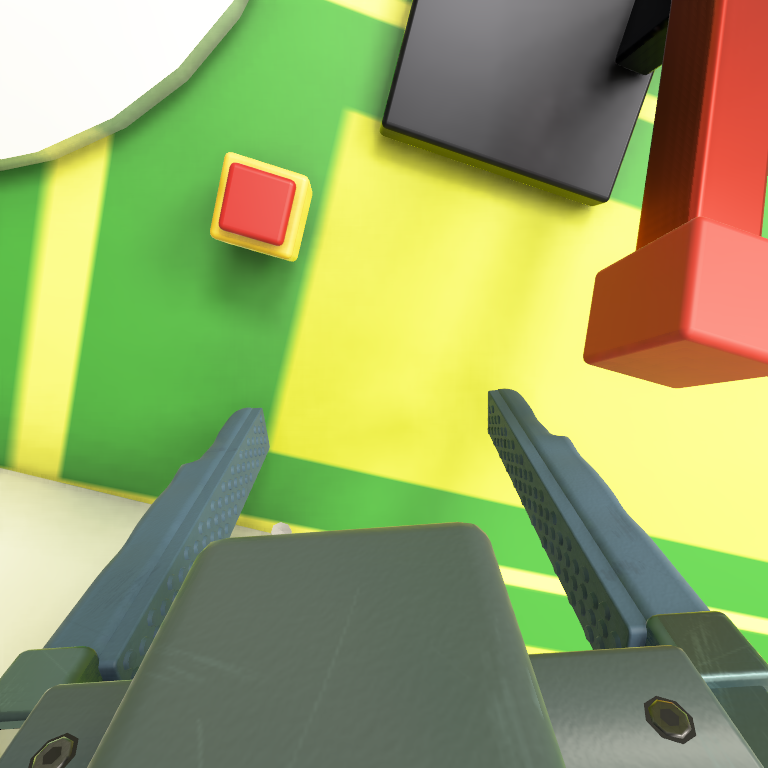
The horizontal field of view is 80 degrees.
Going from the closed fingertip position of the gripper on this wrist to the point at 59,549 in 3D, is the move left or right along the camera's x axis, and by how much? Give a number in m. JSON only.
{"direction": "left", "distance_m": 0.104}

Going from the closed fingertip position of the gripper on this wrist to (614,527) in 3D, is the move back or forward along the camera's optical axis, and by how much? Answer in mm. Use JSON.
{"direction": "back", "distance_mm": 76}

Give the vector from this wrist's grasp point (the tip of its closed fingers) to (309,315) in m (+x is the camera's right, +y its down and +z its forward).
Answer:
(-0.027, -0.040, 0.014)

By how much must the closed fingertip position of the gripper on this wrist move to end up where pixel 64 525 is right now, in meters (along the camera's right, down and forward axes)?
(-0.111, 0.037, -0.006)

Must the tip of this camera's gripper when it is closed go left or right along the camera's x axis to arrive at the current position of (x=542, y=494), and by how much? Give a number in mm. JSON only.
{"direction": "right", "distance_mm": 41}

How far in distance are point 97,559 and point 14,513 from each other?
0.037m

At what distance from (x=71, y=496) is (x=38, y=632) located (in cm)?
6.9

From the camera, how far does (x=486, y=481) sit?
0.206m

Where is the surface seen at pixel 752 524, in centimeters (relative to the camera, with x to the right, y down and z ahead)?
(18.1, 6.9, 22.5)

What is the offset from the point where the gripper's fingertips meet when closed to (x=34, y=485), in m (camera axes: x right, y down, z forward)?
(-0.133, 0.027, 0.010)

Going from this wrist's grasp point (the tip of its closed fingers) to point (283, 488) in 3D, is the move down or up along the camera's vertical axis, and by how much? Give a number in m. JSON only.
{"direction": "down", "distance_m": 0.032}

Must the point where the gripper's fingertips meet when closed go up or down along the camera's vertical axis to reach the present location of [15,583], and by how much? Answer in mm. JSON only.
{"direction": "down", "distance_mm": 45}

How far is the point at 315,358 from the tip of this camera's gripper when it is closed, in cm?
3.9

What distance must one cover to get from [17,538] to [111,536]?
0.088 ft

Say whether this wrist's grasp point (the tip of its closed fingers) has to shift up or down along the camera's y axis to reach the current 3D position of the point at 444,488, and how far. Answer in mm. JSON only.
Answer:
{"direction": "down", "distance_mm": 34}

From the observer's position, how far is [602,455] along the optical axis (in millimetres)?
209

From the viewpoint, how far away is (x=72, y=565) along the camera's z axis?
0.146 m

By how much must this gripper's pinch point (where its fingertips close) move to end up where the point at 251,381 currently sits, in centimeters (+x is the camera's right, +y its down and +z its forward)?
(-5.1, -1.4, 1.8)

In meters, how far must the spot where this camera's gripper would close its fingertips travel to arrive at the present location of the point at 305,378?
0.039

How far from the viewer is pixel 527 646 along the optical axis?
228mm
